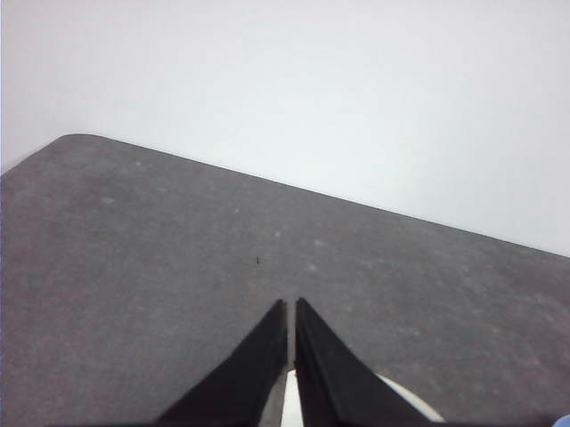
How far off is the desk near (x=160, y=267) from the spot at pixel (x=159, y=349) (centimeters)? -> 12.0 centimeters
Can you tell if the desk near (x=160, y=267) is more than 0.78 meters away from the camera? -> no
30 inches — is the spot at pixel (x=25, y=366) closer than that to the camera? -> yes
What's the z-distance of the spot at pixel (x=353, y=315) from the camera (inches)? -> 19.3 inches
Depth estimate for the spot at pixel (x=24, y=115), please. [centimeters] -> 68.1 centimeters
